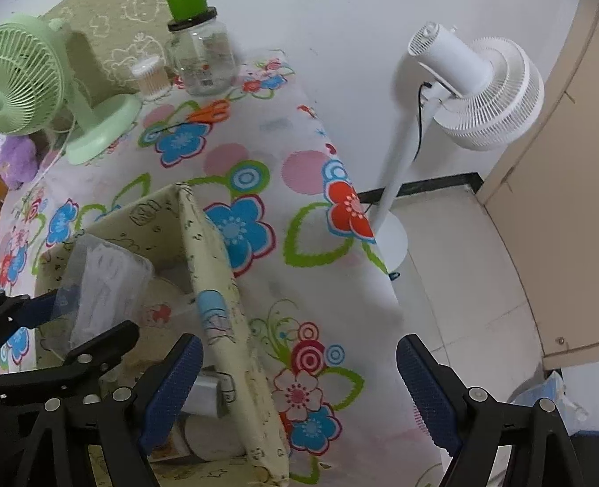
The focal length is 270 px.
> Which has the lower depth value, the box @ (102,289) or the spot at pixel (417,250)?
The box @ (102,289).
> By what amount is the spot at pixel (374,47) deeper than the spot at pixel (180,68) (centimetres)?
15.7 cm.
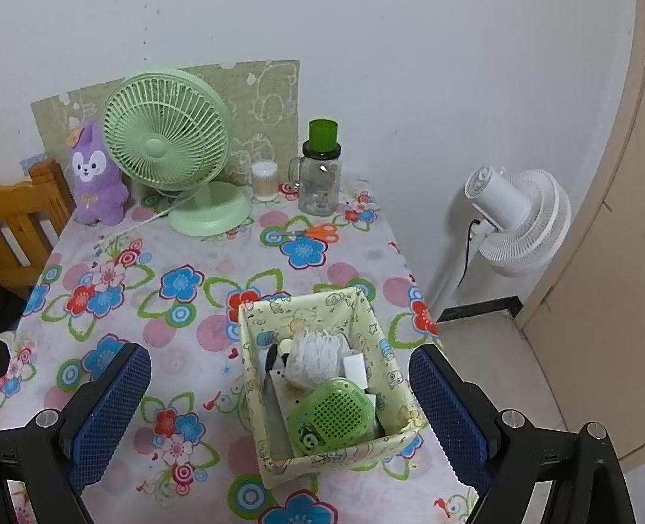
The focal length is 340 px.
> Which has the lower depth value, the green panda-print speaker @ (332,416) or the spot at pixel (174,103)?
The green panda-print speaker @ (332,416).
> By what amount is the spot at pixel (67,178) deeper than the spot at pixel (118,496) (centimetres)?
34.5 cm.
